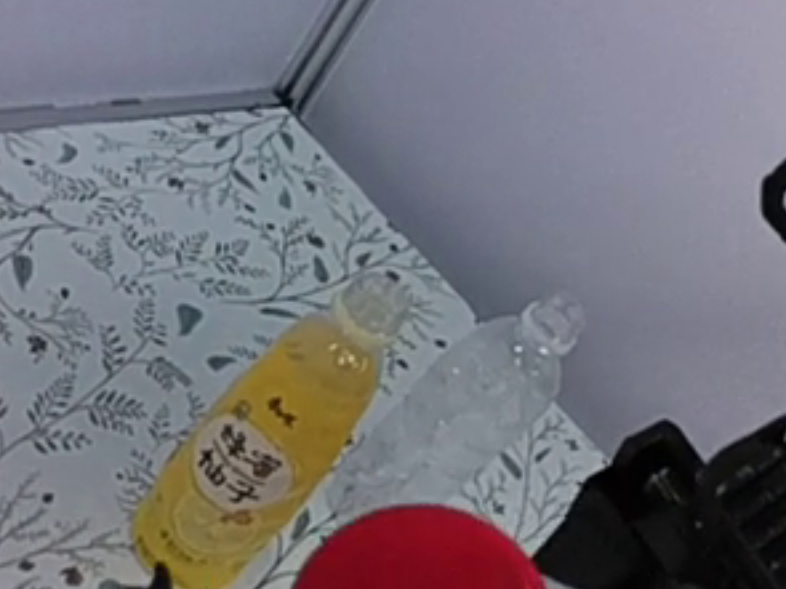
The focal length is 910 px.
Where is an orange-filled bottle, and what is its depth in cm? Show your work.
Pixel: (273, 435)
Edges: (230, 389), (329, 470)
Size in the image = √((329 - 230)² + (470 - 389)²) = 128 px
Actual size ≈ 5.7 cm
Distance = focal length · actual size / size in the image = 910 · 5.7 / 128 = 40.5 cm
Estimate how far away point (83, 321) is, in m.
0.549
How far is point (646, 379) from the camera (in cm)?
77.8
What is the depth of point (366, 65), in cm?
91.7
